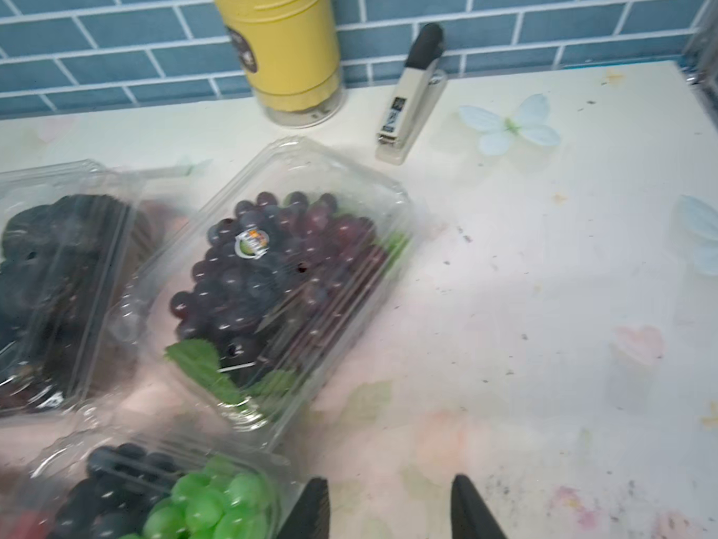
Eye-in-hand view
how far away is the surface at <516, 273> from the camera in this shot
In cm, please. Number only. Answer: 31.8
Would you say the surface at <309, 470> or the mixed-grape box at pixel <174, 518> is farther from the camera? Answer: surface at <309, 470>
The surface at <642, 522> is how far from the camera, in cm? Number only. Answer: 21.5
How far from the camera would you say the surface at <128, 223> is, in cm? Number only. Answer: 31.3
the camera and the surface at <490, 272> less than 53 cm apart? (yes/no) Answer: yes
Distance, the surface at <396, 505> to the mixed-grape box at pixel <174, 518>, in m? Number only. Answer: 0.139
